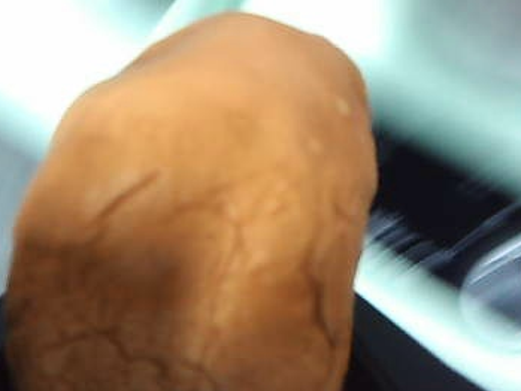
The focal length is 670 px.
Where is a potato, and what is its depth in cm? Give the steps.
Location: (194, 266)
Edge pixels: (14, 250), (360, 250)
Size in the image = 360 - 14 = 346 px
Physical size ≈ 4.6 cm
Distance = focal length · physical size / size in the image = 670 · 4.6 / 346 = 8.9 cm
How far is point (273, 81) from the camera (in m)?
0.086
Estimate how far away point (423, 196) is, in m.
0.238
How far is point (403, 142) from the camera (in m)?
0.239
